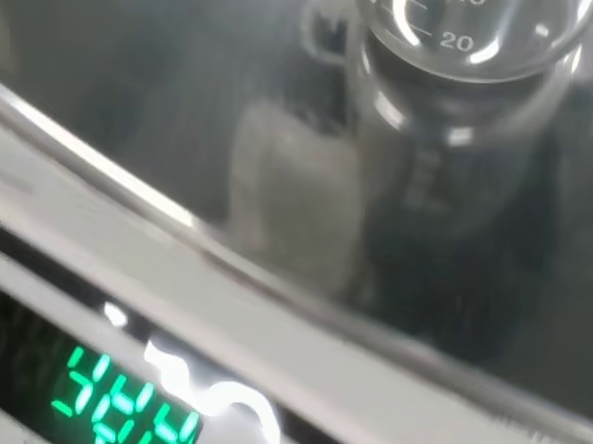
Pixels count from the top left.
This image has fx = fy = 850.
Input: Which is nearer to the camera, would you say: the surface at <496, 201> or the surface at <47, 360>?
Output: The surface at <496, 201>.
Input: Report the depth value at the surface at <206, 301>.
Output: 17.4 cm.
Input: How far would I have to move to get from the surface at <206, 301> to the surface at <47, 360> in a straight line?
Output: 4.0 cm.
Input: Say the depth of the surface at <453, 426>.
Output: 16.2 cm.
